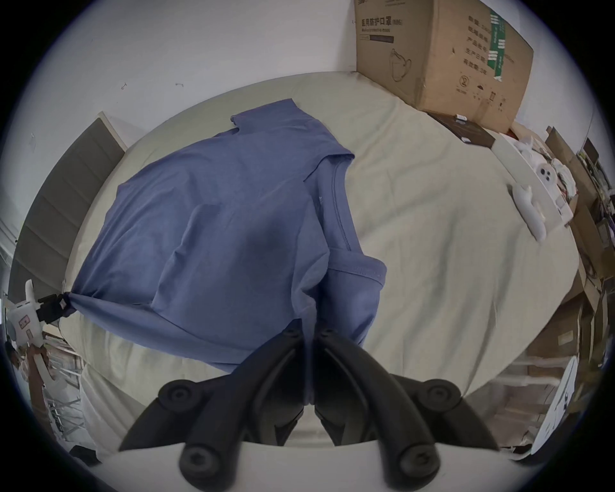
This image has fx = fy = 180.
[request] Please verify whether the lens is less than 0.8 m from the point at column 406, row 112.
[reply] Yes
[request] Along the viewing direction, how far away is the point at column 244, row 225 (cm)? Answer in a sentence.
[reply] From the viewpoint of this photo, the point at column 244, row 225 is 20.6 cm away.
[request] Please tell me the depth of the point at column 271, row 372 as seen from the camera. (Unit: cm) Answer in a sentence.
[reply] The estimated depth of the point at column 271, row 372 from the camera is 5.9 cm.
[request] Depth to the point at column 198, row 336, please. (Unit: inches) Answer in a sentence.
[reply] Relative to the camera, the point at column 198, row 336 sits at a depth of 6.0 in.
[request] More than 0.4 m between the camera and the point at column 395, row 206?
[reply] No
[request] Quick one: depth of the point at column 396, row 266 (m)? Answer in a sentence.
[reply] Measured from the camera, the point at column 396, row 266 is 0.176 m away.
